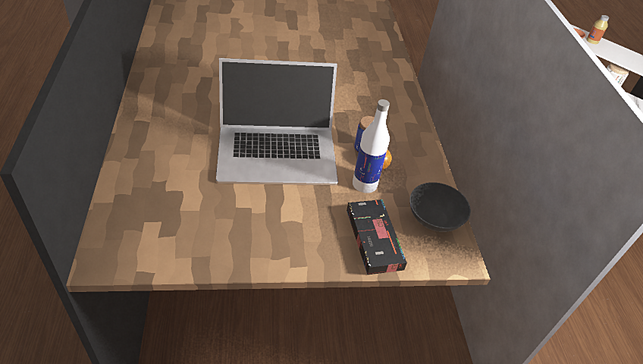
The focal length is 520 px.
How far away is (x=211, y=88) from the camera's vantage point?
1.79 metres

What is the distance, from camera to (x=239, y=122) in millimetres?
1636

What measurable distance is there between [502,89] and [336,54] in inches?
25.14

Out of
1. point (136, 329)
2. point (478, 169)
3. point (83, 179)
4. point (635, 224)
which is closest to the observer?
point (635, 224)

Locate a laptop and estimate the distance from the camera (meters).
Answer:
(276,122), 1.648 meters

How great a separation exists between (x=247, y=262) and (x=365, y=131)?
467 mm

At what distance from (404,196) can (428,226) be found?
15.8cm

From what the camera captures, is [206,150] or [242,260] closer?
[242,260]

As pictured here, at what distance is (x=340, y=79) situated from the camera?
191.0 centimetres

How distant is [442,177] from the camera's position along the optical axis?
1.60 meters

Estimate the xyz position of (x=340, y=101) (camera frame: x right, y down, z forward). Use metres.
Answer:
(0.065, -0.281, 1.813)

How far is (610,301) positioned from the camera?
2415 mm

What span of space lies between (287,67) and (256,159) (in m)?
0.30

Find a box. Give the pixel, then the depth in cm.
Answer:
(375, 237), 136.0 cm

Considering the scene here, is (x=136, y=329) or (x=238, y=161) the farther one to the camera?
(x=136, y=329)

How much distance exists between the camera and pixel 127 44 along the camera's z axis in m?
1.77

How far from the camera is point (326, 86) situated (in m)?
1.61

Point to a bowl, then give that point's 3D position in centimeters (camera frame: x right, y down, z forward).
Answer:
[439, 207], at (34.2, 7.4, 150.0)

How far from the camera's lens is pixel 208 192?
145.8 centimetres

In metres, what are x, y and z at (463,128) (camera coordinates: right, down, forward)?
(0.618, -0.232, 2.245)

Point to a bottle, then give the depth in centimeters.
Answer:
(372, 152), 140.2 centimeters
